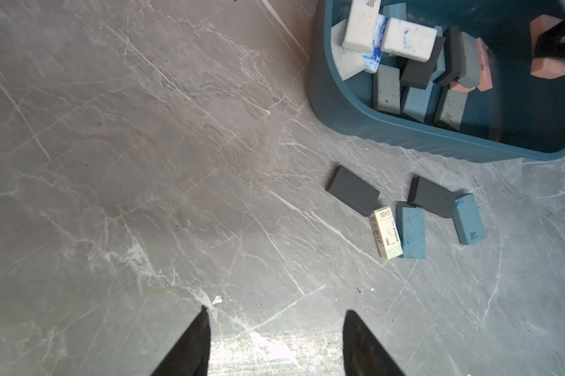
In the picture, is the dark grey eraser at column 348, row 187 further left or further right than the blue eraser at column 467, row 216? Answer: Left.
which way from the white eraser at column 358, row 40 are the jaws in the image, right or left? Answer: Left.
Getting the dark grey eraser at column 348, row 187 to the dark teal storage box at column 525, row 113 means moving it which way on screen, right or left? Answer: Right.
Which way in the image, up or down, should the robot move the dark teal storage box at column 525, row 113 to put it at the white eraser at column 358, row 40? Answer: Up.
